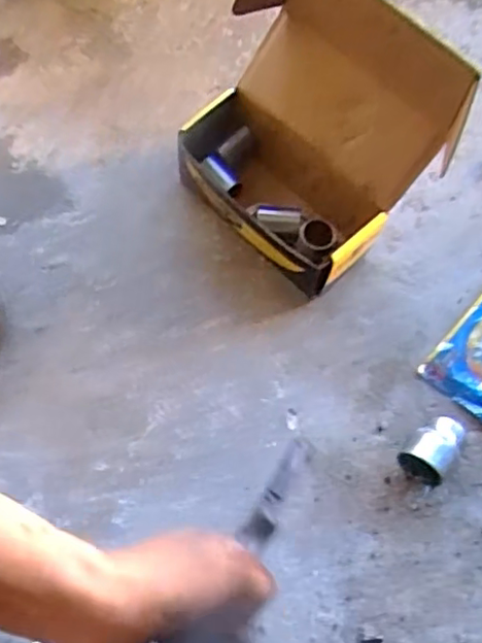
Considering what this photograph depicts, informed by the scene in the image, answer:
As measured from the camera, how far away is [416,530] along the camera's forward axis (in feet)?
1.672

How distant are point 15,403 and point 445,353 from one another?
36.4 cm

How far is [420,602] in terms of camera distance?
48.8 centimetres

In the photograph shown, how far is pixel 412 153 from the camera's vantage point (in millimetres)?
508

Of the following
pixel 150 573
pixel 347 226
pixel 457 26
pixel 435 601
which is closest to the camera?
pixel 150 573

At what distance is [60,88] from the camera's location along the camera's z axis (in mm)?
644

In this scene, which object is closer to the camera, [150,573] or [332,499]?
[150,573]

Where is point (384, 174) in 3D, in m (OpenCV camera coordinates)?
(0.110, -0.111, 0.526)

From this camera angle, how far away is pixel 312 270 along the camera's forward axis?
0.541 metres

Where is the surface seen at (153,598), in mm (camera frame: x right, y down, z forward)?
(-42, 136, 302)

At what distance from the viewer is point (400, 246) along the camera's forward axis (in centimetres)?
60.0

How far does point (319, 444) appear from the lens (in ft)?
1.733

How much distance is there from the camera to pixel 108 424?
526 mm

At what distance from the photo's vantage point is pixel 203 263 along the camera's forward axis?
586 millimetres

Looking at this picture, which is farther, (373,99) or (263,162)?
(263,162)

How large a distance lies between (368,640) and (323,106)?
1.375ft

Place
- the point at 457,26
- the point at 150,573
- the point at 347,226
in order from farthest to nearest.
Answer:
the point at 457,26 > the point at 347,226 > the point at 150,573

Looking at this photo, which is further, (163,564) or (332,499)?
(332,499)

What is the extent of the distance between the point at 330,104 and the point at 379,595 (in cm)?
38.7

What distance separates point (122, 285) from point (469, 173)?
1.101 feet

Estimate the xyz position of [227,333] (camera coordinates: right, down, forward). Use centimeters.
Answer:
(-1.3, 1.1, 56.3)

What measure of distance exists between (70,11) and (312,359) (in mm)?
440

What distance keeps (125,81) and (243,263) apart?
226 millimetres
